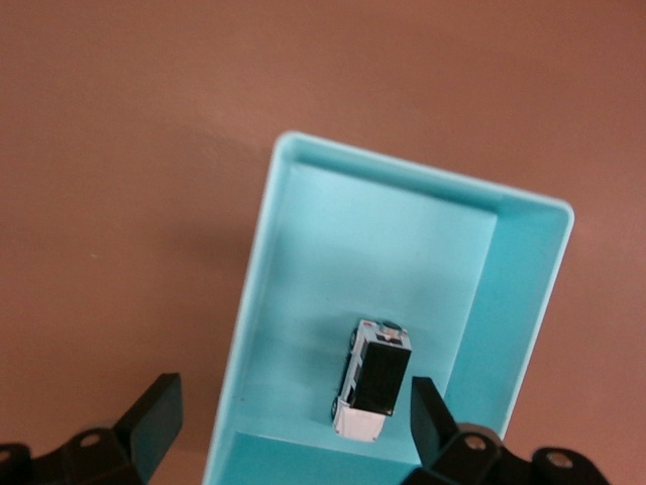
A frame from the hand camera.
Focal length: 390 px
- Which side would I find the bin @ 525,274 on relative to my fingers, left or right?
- From what I can see, right.
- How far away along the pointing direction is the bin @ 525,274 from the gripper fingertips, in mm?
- Roughly 181 mm.
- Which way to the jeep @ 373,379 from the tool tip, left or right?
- That's right.
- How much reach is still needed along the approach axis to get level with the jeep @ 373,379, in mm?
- Roughly 191 mm.
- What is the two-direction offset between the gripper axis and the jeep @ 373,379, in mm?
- Shift 58 mm right and 90 mm down.
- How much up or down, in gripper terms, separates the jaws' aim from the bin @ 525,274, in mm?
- The bin @ 525,274 is 12 mm up.
